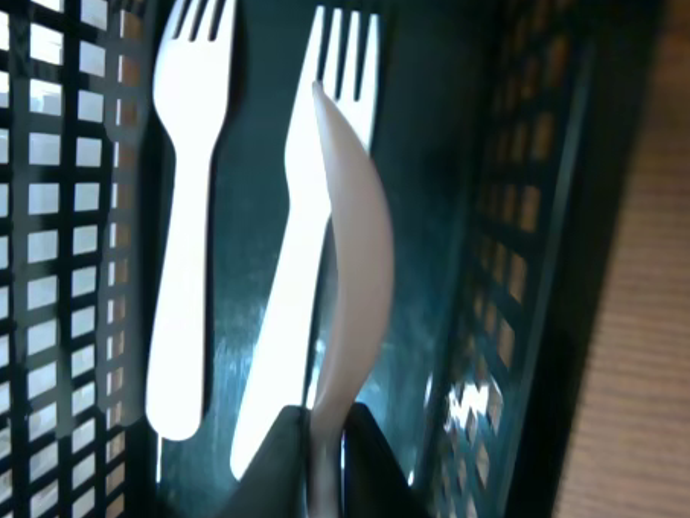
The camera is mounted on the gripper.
The additional distance from the camera to point (89,424), beyond point (384,281), is 5.9 cm.
Looking through the camera, point (247,293) is about 16.5 cm away.
Weighing point (146,244) against point (376,259) for camera distance, the nearer is point (376,259).
Point (456,186) appears at a camera distance of 15.2 cm.
